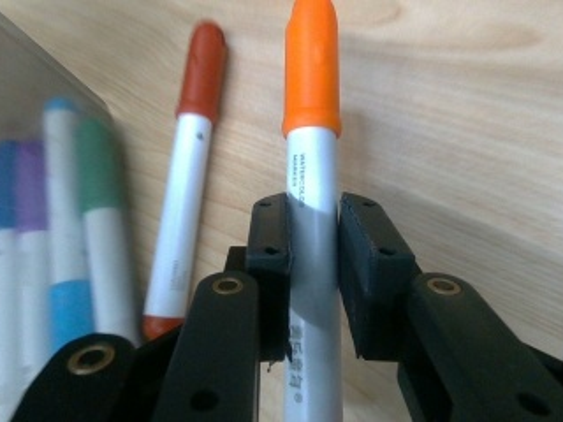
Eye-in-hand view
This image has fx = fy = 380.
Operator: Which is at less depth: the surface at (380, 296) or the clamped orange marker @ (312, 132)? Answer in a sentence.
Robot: Of the surface at (380, 296) and the clamped orange marker @ (312, 132), the lower depth value goes to the surface at (380, 296).
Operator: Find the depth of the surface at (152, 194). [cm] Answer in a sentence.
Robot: The z-distance from the camera to the surface at (152, 194) is 17.2 centimetres.
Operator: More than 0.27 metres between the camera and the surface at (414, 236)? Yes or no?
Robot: no
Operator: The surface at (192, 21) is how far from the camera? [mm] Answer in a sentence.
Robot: The surface at (192, 21) lies at roughly 189 millimetres from the camera.
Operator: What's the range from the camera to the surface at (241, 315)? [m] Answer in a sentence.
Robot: The range from the camera to the surface at (241, 315) is 0.064 metres.
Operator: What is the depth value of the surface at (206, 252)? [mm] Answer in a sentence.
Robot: Along the camera's viewing axis, the surface at (206, 252) is 156 millimetres out.
